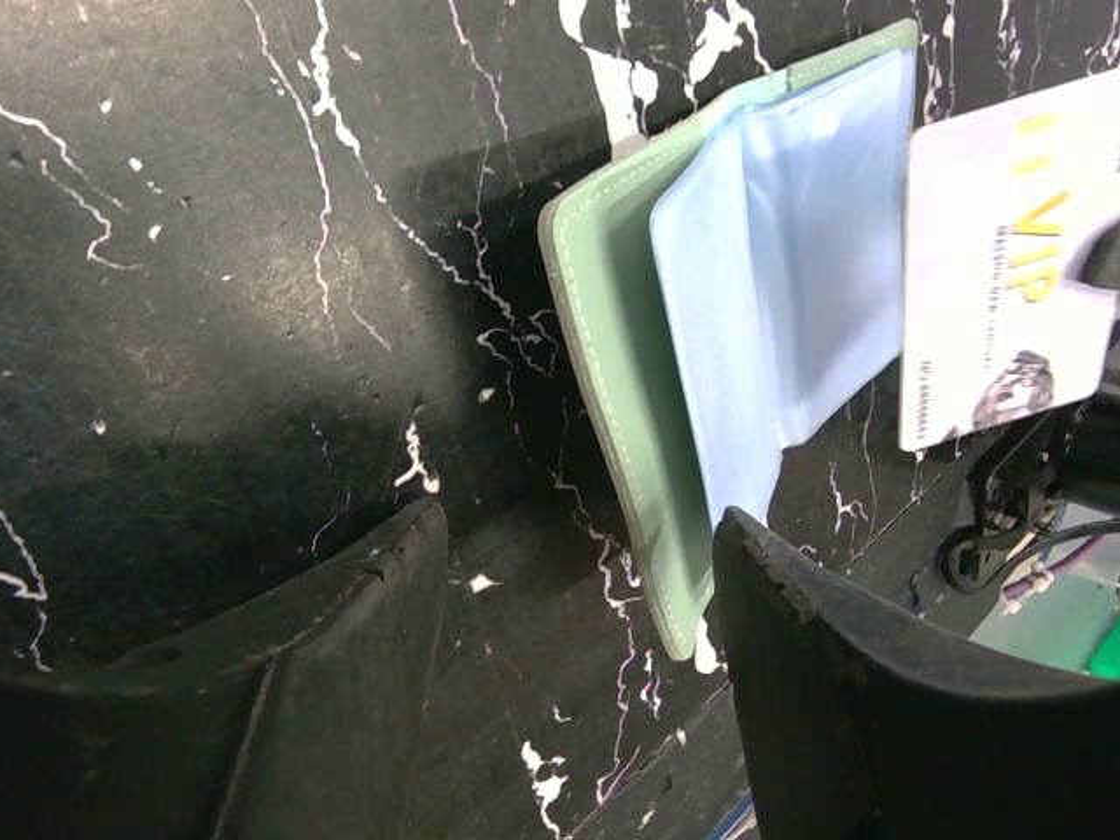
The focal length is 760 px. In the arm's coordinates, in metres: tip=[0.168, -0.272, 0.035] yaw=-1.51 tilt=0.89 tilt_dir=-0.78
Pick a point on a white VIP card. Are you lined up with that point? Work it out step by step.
White VIP card: at (1026, 179)
Going straight down, the gripper lands at: (509, 484)
Offset right in the image ~ 0.090 m
Offset up in the image ~ 0.064 m
Image right, in the arm's axes = (cos(yaw), sin(yaw)) = (cos(-1.51), sin(-1.51)) = (0.061, -0.998)
Image up, in the arm's axes = (-sin(yaw), cos(yaw)) = (0.998, 0.061)
Move = offset right * image right + offset up * image up = 0.090 * (0.061, -0.998) + 0.064 * (0.998, 0.061) = (0.069, -0.086) m
Target = tip + move = (0.168, -0.272) + (0.069, -0.086) = (0.237, -0.358) m
Length of the move = sqrt(0.069**2 + (-0.086)**2) = 0.110 m
Lined up (within 0.02 m)? 0.110 >= 0.02, so no
